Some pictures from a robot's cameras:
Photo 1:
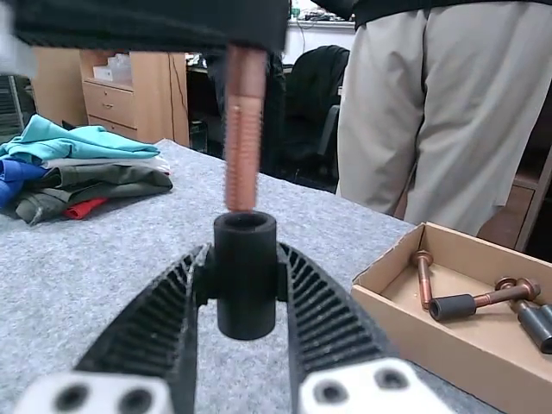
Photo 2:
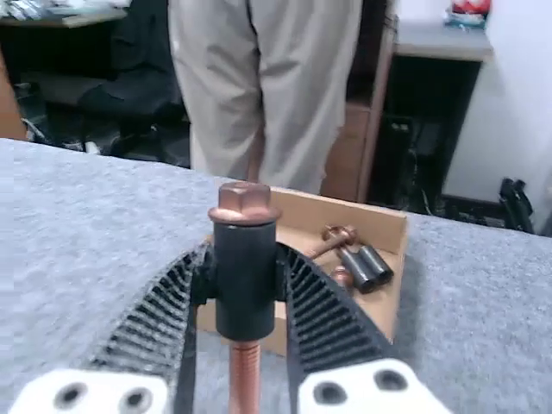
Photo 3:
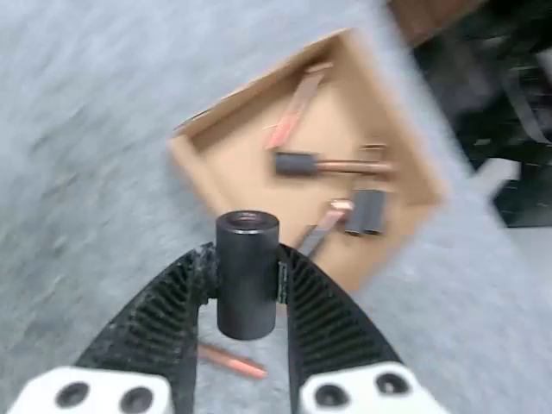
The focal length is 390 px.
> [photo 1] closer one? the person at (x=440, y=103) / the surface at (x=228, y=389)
The surface at (x=228, y=389)
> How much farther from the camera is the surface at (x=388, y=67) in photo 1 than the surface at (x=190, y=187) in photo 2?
0.162 meters
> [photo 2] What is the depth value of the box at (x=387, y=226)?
0.360 meters
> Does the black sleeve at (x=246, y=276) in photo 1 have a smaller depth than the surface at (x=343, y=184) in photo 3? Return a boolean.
True
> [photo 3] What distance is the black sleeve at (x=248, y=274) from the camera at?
0.122 meters
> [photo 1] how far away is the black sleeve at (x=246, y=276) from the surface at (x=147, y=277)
0.276 meters
